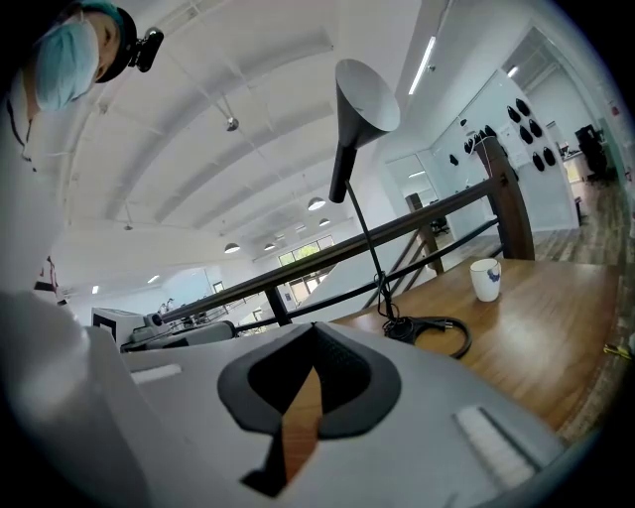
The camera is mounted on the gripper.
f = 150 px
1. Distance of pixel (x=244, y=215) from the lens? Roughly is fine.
543 cm
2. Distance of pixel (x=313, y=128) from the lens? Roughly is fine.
298 cm
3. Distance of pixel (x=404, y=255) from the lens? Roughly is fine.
198 cm
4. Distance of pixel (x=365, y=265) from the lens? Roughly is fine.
194 cm
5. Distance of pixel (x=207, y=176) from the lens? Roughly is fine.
306 cm
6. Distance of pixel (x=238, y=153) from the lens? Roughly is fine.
290 cm
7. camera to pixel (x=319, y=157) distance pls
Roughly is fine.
422 cm
